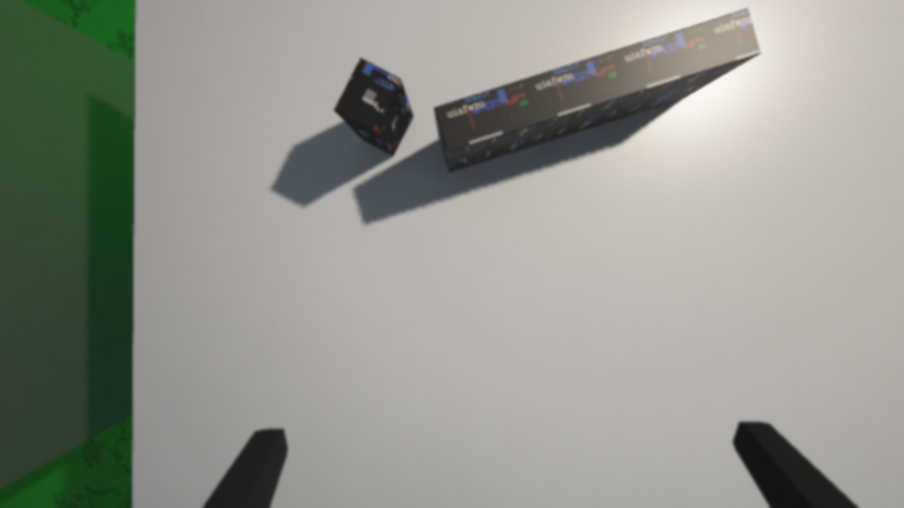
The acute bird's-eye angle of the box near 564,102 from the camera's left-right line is 17°.
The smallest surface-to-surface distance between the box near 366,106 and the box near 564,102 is 2.6 centimetres.
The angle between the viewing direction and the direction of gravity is 2°.
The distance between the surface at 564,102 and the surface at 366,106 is 12.5 centimetres.
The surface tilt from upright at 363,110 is 90°.
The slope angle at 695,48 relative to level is 0°.
